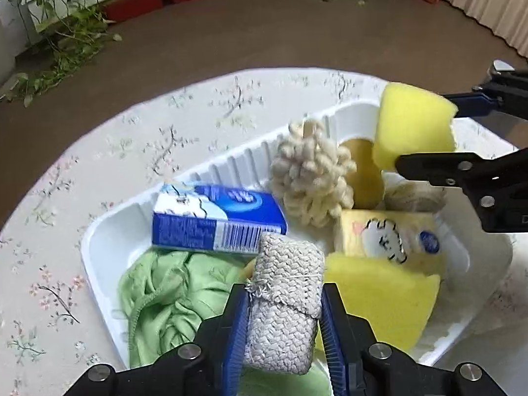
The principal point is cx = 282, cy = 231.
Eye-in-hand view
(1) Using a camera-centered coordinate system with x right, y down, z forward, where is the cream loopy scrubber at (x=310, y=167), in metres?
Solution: [0.017, -0.029, 0.180]
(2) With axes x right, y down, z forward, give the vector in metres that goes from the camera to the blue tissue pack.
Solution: [-0.043, 0.000, 0.154]
